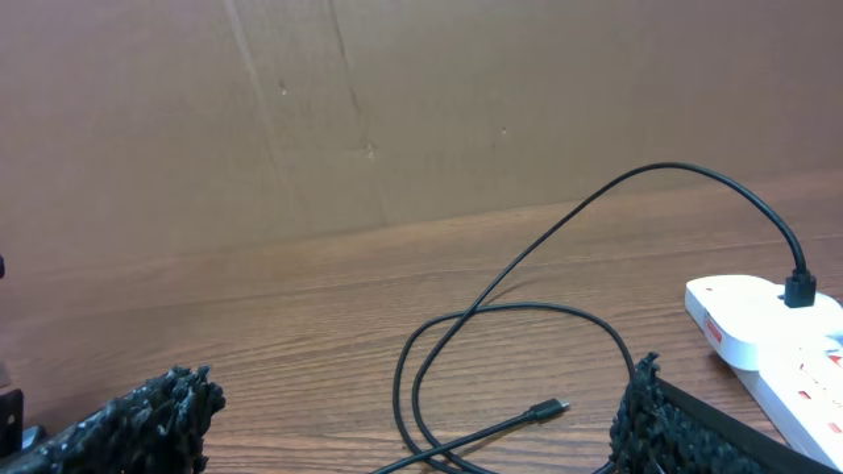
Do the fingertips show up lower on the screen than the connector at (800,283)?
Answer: yes
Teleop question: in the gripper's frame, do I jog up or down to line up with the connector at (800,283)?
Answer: down
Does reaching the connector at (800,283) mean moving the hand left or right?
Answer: right
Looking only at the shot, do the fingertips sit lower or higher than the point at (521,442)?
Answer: higher
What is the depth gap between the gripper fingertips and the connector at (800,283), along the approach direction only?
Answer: around 15.1 centimetres
